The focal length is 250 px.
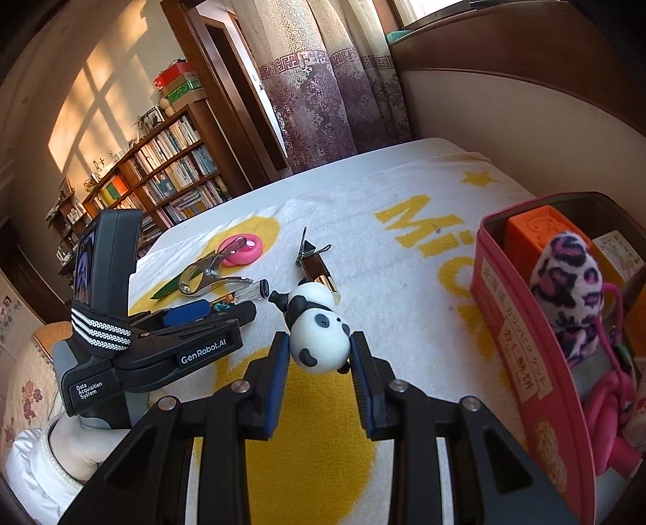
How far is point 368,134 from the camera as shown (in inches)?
27.92

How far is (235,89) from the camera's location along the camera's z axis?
1359 mm

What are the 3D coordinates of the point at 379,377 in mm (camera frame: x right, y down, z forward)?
(22, 36, 81)

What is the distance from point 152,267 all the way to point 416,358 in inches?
20.39

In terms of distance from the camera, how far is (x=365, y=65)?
0.566 metres

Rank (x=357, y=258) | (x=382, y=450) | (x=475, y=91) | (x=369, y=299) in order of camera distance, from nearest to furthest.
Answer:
(x=382, y=450)
(x=369, y=299)
(x=357, y=258)
(x=475, y=91)

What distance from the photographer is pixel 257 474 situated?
119 millimetres

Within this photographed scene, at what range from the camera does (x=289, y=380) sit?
168mm

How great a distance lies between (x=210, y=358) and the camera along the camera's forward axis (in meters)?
0.132

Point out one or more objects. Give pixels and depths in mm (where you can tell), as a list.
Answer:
- orange block [532, 238]
- pink cord [609, 396]
- leopard-print plush [573, 282]
- black-and-white panda toy [318, 343]: 102 mm
- pink-red tin [525, 323]: 89 mm

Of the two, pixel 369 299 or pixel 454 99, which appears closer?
pixel 369 299

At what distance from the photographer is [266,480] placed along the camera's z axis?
0.114 metres

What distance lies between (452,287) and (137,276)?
576mm

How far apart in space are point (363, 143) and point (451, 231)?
2.115 ft

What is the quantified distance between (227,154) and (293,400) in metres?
1.703

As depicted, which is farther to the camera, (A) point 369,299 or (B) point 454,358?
(A) point 369,299

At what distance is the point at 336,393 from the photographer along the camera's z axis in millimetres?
149

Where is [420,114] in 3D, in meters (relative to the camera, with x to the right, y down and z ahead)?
(0.329, -0.512, 0.615)
